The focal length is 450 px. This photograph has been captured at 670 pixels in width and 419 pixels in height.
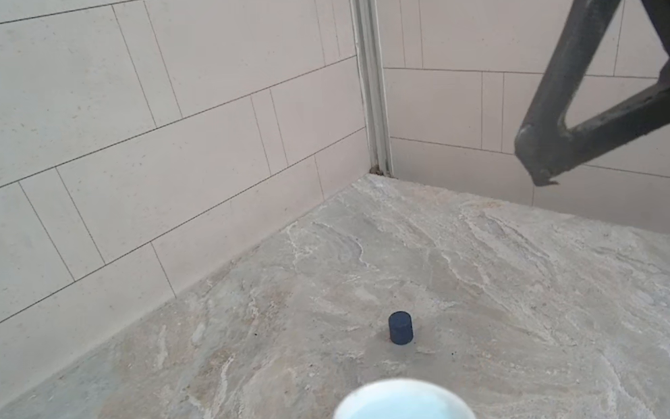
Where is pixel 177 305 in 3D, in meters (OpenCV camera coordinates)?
(-0.206, 0.123, 0.624)

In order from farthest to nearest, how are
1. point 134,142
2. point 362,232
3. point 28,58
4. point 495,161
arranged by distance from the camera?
point 495,161 > point 362,232 > point 134,142 > point 28,58

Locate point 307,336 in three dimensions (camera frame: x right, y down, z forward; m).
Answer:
(-0.031, 0.139, 0.519)

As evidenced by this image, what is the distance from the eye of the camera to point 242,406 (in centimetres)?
44.9

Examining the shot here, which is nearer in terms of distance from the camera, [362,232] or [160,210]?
[160,210]

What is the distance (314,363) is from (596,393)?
28.0 cm

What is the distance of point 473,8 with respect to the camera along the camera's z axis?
0.698 m

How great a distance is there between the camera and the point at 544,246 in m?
0.577

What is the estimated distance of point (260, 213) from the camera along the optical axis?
0.761m

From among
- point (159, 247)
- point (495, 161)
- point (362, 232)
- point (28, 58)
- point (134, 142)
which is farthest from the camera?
point (495, 161)

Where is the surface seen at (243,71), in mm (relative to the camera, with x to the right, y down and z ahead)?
(-128, -181, 700)

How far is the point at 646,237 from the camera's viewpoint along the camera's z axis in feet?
1.815

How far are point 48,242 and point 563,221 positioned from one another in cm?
65.6

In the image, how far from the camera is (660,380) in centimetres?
37.0

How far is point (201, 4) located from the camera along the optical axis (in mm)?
641

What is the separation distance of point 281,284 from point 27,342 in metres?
0.291

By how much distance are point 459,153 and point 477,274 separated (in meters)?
0.307

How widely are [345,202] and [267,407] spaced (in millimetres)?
417

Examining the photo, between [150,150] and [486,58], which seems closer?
[150,150]

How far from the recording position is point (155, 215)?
0.641m

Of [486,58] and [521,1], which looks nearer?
[521,1]

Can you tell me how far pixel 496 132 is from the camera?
746 mm

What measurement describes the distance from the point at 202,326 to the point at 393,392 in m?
0.536
